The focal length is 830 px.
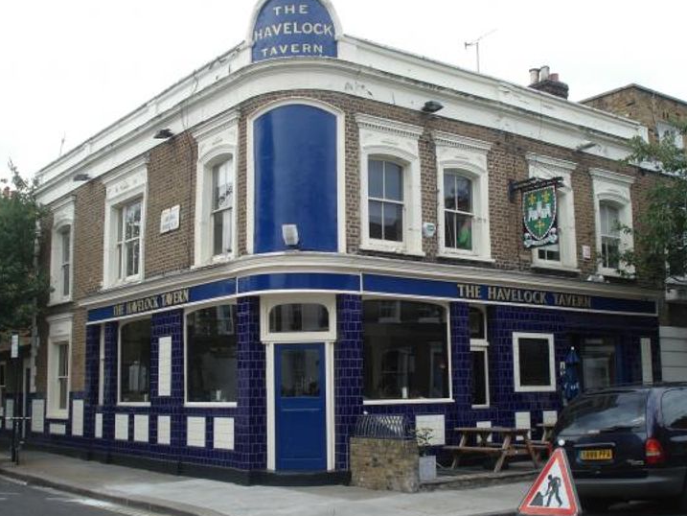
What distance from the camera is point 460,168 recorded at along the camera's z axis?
16.9 metres

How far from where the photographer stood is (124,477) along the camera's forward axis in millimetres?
16280

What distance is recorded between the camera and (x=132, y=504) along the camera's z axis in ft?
42.9

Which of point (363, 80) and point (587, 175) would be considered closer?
point (363, 80)

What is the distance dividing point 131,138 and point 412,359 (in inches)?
337

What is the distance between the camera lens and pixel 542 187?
16.9 meters

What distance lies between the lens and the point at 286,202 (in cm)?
1458

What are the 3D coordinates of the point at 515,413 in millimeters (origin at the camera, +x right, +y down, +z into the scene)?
(3510, 3186, 16902)

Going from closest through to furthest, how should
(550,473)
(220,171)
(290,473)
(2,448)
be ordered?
(550,473) < (290,473) < (220,171) < (2,448)

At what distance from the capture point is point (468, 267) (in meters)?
16.4

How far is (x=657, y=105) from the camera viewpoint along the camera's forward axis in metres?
22.2

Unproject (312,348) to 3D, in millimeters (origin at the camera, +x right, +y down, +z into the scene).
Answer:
(-534, 1579, 14437)

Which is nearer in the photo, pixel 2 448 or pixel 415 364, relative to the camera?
pixel 415 364

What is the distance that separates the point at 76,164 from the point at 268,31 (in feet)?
29.3

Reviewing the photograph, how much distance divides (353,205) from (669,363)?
1021 centimetres

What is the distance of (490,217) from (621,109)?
720 cm

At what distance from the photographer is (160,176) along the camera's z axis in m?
18.3

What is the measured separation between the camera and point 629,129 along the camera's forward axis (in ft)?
68.3

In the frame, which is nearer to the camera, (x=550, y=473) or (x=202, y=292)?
(x=550, y=473)

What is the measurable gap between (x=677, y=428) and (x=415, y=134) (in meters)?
7.83

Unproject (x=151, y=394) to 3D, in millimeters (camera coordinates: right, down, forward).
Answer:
(-4055, 2890, 17539)

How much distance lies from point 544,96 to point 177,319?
9536 millimetres

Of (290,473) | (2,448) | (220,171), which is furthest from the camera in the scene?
(2,448)
